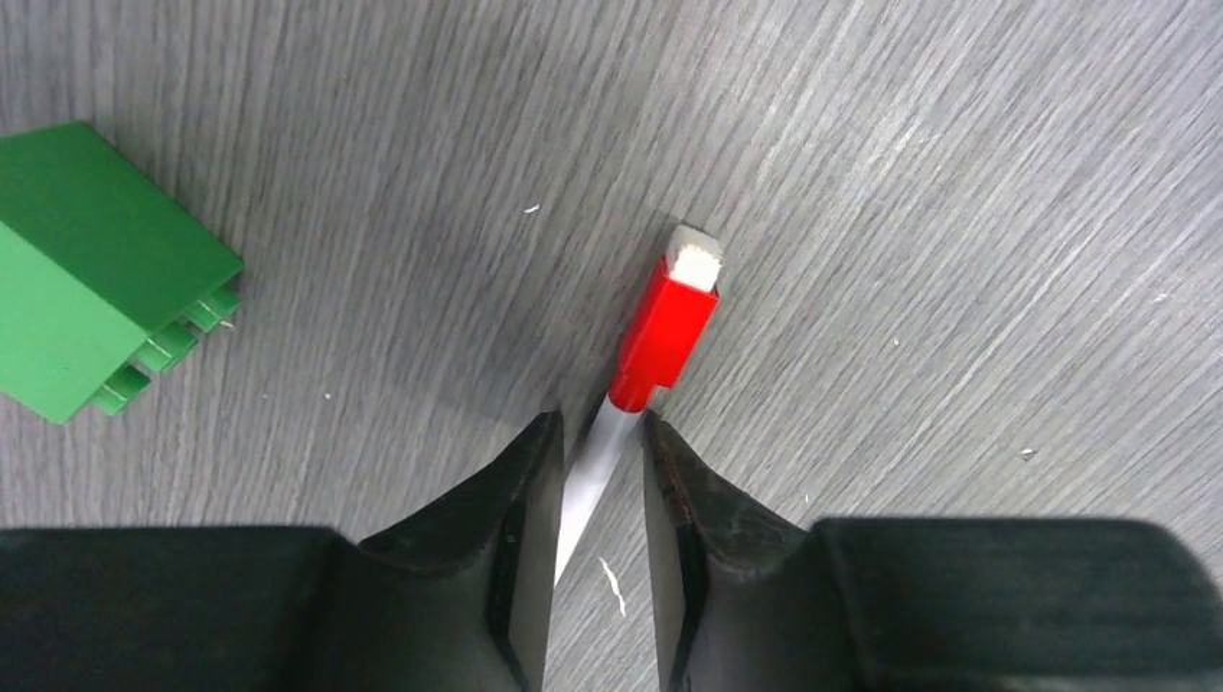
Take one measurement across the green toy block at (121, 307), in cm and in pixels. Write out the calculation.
Physical size ≈ 4.9 cm
Endpoints: (121, 154), (121, 408)
Size in the image = 408 - 154 = 254 px
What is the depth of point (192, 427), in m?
0.15
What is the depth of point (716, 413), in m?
0.15
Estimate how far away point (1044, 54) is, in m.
0.11
